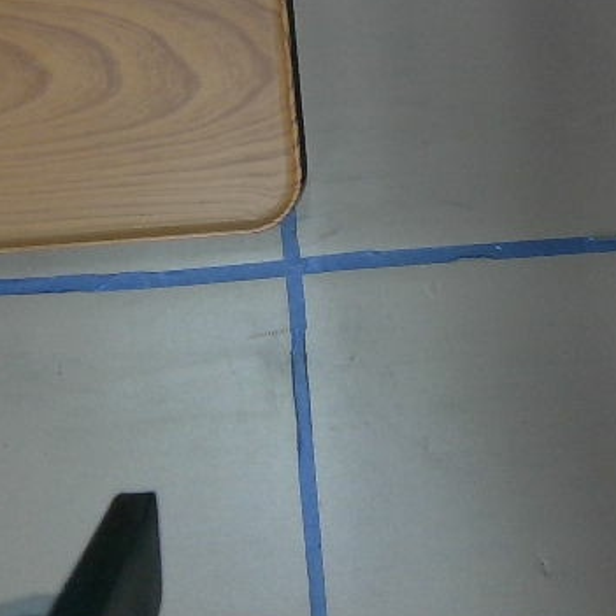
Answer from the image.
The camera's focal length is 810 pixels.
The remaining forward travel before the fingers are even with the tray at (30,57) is 343 mm.
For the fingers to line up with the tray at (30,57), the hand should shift 198 mm left.
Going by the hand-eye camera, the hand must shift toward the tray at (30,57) up.
